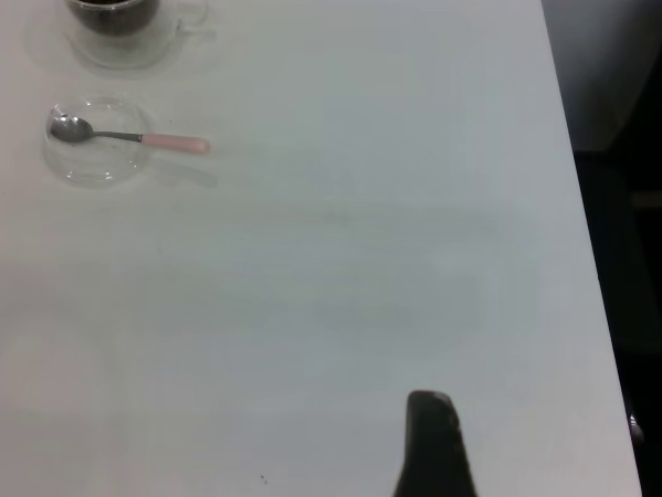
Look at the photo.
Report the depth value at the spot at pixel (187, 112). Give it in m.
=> 0.573 meters
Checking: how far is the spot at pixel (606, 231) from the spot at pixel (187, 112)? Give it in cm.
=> 42.2 centimeters
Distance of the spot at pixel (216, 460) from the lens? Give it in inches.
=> 17.3 inches
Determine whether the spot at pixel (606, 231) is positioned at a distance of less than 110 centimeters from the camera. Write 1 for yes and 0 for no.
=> 1
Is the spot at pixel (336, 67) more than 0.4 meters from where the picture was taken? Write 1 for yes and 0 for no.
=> 1
